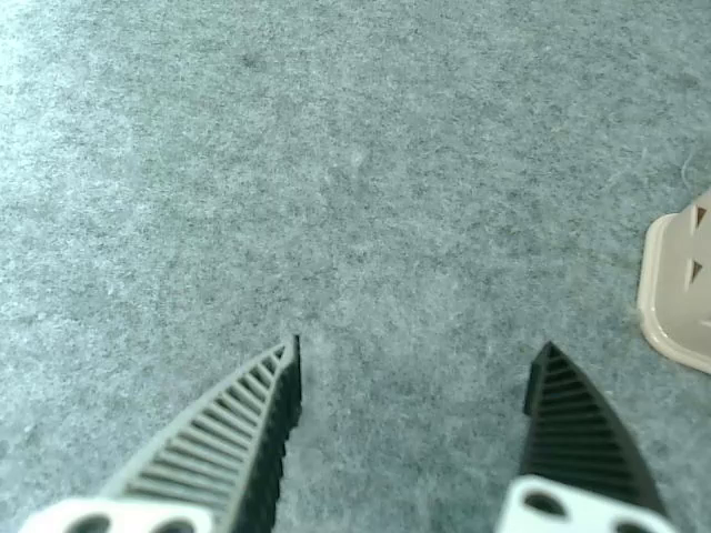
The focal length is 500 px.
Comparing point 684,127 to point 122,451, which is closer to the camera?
point 122,451

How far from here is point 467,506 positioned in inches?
6.19

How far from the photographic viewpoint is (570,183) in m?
0.207

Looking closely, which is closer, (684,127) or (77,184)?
(77,184)

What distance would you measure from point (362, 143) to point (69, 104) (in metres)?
0.115

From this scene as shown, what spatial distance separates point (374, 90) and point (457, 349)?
0.114 metres

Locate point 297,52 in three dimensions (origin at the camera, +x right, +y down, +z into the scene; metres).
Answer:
(-0.021, -0.090, 0.219)

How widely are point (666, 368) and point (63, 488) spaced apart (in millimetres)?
200

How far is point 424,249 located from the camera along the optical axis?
0.189 meters

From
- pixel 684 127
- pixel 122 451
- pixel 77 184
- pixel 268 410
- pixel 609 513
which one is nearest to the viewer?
pixel 609 513

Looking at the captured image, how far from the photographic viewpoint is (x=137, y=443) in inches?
6.07

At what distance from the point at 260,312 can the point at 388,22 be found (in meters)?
0.147

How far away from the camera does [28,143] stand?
0.622 ft

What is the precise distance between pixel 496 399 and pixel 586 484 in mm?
89

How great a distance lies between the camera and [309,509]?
6.02 inches

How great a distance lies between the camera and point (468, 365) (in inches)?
6.83

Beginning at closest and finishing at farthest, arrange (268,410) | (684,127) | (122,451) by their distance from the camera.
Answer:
(268,410) < (122,451) < (684,127)

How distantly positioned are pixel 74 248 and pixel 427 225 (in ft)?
0.414

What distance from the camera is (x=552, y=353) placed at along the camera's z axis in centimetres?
12.0

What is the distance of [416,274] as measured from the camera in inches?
7.26

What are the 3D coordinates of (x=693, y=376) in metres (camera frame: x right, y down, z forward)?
(0.123, 0.041, 0.179)

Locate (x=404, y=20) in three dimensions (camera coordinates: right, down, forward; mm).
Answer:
(27, -111, 234)

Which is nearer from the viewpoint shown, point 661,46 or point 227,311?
point 227,311
